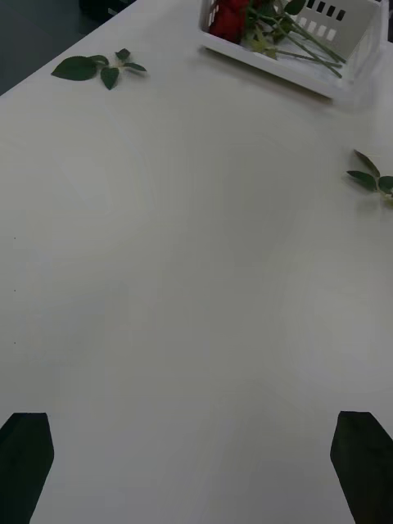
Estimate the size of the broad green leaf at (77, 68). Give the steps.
True span ~ 6.8 cm
Opposite edges: (55, 68), (96, 68)
Apparent span = 96 - 55 = 41 px
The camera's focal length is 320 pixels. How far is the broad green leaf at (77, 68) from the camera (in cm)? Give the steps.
Depth = focal length * true span / apparent span = 320 * 6.8 / 41 = 53.1 cm
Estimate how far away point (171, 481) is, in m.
0.289
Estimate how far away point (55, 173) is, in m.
0.436
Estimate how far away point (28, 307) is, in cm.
34.1
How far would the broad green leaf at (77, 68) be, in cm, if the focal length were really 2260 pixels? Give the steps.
Depth = focal length * true span / apparent span = 2260 * 6.8 / 41 = 374.8 cm
